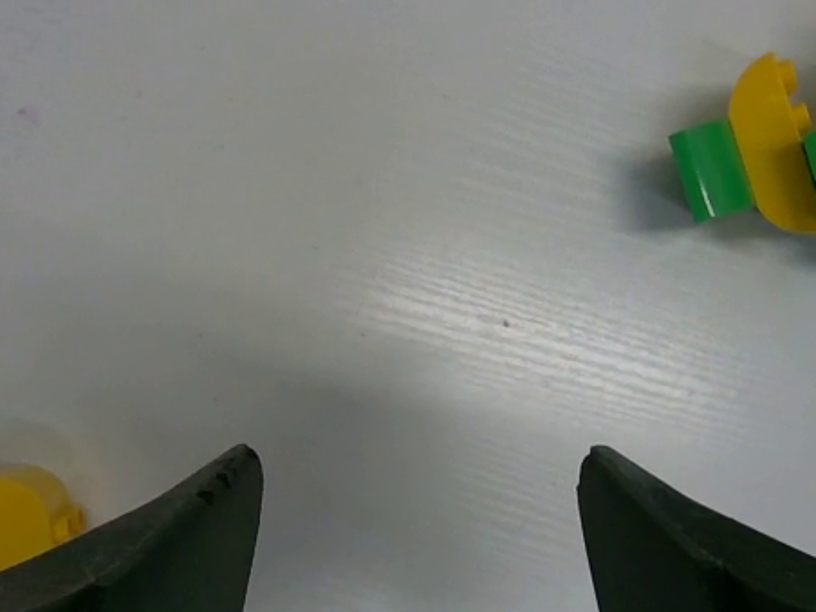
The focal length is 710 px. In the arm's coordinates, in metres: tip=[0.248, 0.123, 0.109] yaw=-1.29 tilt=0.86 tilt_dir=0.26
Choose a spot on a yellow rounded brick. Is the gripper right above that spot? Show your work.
Yellow rounded brick: pixel (4, 517)
Spot straight below the gripper: (412, 419)
Gap right in the picture: about -0.138 m
Gap up in the picture: about -0.030 m
Picture right, in the arm's axes = (cos(yaw), sin(yaw)) = (cos(-1.29), sin(-1.29)) = (0.277, -0.961)
Picture up, in the arm's axes = (-sin(yaw), cos(yaw)) = (0.961, 0.277)
Move = gap right * picture right + gap up * picture up = -0.138 * (0.277, -0.961) + (-0.030) * (0.961, 0.277) = (-0.067, 0.124) m
Target = tip + move = (0.248, 0.123) + (-0.067, 0.124) = (0.181, 0.247) m
Distance to move = sqrt((-0.067)^2 + 0.124^2) = 0.141 m
Lined up (within 0.02 m)? 0.141 >= 0.02, so no
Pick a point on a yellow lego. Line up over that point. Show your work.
Yellow lego: pixel (769, 129)
Spot straight below the gripper: (412, 419)
Gap right in the picture: about 0.121 m
Gap up in the picture: about 0.099 m
Picture right, in the arm's axes = (cos(yaw), sin(yaw)) = (cos(-1.29), sin(-1.29)) = (0.277, -0.961)
Picture up, in the arm's axes = (-sin(yaw), cos(yaw)) = (0.961, 0.277)
Move = gap right * picture right + gap up * picture up = 0.121 * (0.277, -0.961) + 0.099 * (0.961, 0.277) = (0.129, -0.089) m
Target = tip + move = (0.248, 0.123) + (0.129, -0.089) = (0.377, 0.034) m
Distance to move = sqrt(0.129^2 + (-0.089)^2) = 0.157 m
Lined up already (within 0.02 m)? 0.157 >= 0.02, so no
